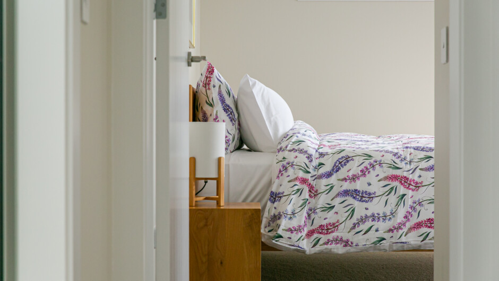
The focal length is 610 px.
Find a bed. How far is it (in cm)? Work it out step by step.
Position in the image: (338, 191)
Endpoints: (225, 182), (433, 199)
Apparent span = √((433 - 225)² + (199 - 182)²) = 209 px
Real span ≈ 109.0 cm
Depth = focal length · real span / apparent span = 610 · 109.0 / 209 = 318.1 cm
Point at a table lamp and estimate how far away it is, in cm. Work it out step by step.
Position in the image: (206, 159)
Endpoints: (206, 199), (207, 122)
Apparent span = √((207 - 206)² + (199 - 122)²) = 77 px
Real span ≈ 38.3 cm
Depth = focal length · real span / apparent span = 610 · 38.3 / 77 = 303.4 cm
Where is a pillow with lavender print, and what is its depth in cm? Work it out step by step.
Position in the image: (217, 105)
Endpoints: (203, 69), (235, 149)
Apparent span = √((235 - 203)² + (149 - 69)²) = 86 px
Real span ≈ 49.6 cm
Depth = focal length · real span / apparent span = 610 · 49.6 / 86 = 351.8 cm
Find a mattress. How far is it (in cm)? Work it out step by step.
Position in the image: (245, 177)
Endpoints: (197, 194), (274, 166)
Apparent span = √((274 - 197)² + (194 - 166)²) = 82 px
Real span ≈ 44.3 cm
Depth = focal length · real span / apparent span = 610 · 44.3 / 82 = 329.5 cm
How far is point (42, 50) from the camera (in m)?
1.970
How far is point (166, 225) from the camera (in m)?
2.398
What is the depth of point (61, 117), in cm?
197.3
